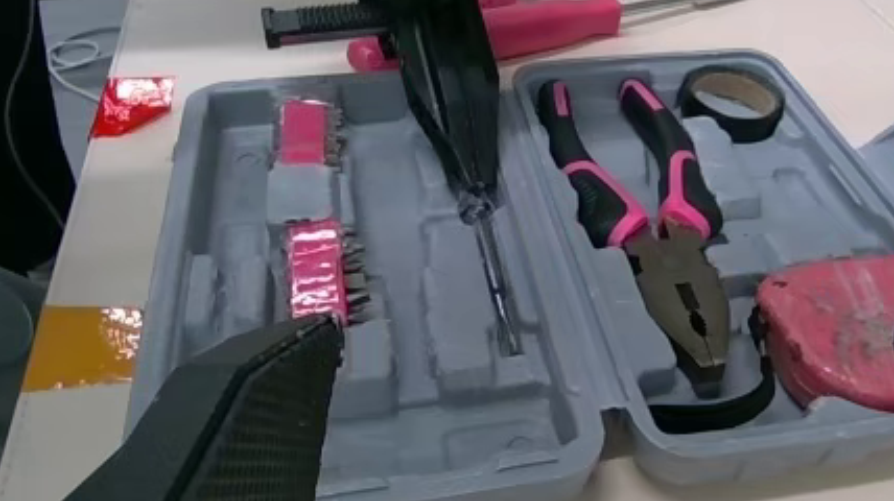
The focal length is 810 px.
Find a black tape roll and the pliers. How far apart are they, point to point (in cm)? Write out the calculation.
Black tape roll: pixel (742, 88), depth ≈ 35.0 cm
Pliers: pixel (681, 289), depth ≈ 25.6 cm
Offset in the image plane ≈ 9.3 cm
Depth offset = 35.0 - 25.6 = 9.4 cm
Straight-line distance = √(offset in the image plane² + depth offset²) = √(9.3² + 9.4²) = 13.2 cm
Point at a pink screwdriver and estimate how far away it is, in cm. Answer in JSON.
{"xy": [523, 28], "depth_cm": 38.1}
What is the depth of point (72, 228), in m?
0.286
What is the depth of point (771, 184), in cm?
30.8
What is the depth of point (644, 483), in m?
0.221
